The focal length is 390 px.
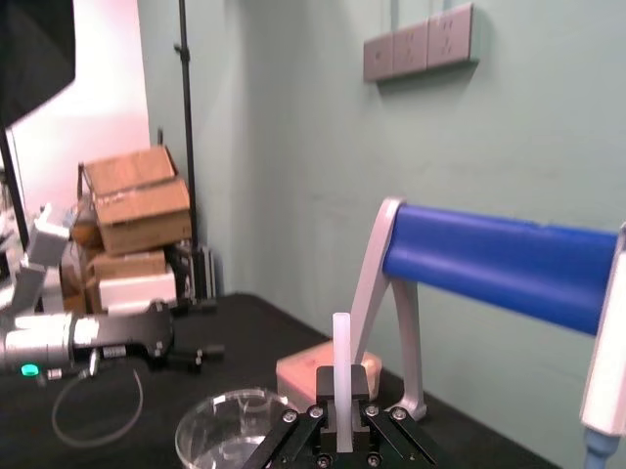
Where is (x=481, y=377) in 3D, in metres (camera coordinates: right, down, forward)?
(0.327, 0.273, 0.761)

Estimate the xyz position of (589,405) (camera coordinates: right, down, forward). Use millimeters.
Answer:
(155, 94, 217)

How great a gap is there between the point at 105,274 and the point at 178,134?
0.803m

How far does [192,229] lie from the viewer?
1.281 metres

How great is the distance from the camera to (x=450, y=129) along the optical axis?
2.425 ft

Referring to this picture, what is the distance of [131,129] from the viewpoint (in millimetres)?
2351

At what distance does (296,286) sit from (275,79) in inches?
25.83

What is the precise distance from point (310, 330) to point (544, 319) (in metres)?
0.483

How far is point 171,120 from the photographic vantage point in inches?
80.65

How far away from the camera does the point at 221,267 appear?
68.33 inches

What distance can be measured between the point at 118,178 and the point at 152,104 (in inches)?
32.48

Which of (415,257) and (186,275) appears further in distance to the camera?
(186,275)

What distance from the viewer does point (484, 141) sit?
0.689m

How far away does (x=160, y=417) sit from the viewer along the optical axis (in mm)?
468

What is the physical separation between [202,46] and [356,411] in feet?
5.689

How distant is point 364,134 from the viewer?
0.922 m

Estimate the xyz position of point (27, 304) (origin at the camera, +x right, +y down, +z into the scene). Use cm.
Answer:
(-26.3, 5.8, 34.8)

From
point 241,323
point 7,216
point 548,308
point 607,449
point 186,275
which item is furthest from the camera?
point 186,275

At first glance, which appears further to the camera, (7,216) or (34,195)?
(34,195)

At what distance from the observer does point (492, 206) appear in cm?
69.3

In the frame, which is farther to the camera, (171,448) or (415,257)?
(171,448)

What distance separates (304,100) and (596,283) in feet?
3.166

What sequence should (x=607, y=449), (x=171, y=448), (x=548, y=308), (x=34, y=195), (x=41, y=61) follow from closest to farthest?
(x=607, y=449), (x=548, y=308), (x=171, y=448), (x=41, y=61), (x=34, y=195)
